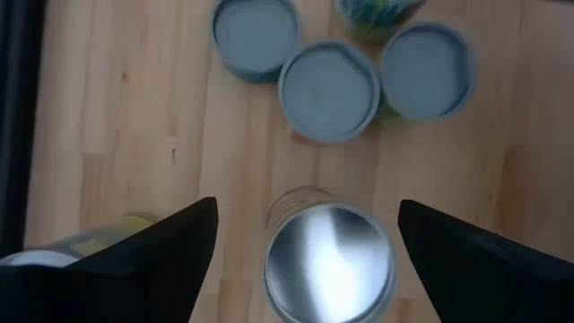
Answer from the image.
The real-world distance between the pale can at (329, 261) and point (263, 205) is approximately 10.2 cm.
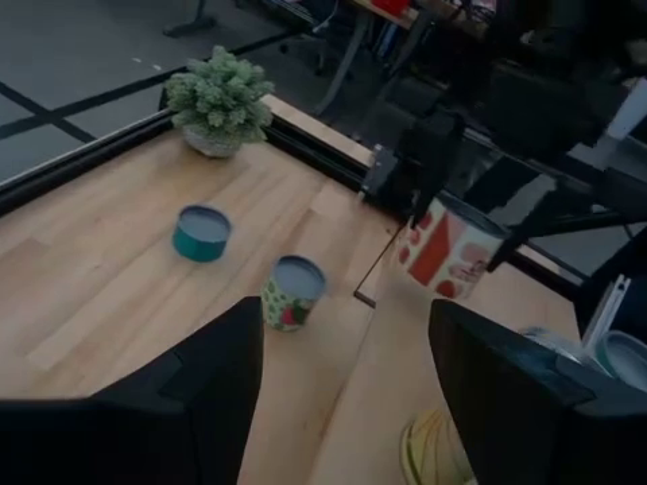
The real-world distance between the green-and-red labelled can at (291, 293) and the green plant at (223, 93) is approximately 30.3 cm.
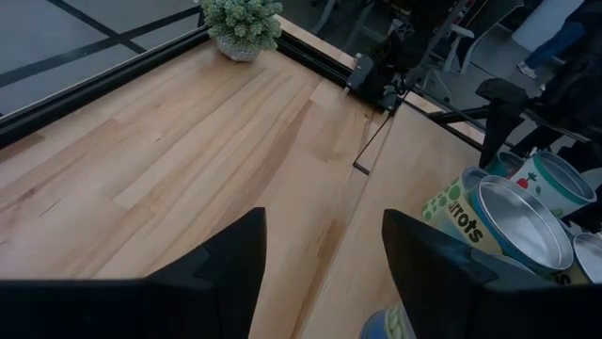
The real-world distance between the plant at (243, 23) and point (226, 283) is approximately 57.9 cm.
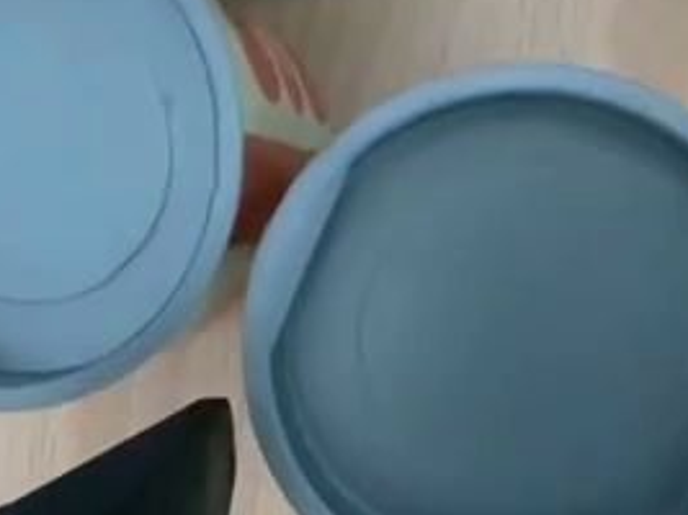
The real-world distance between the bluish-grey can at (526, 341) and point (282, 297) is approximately 2.9 cm.
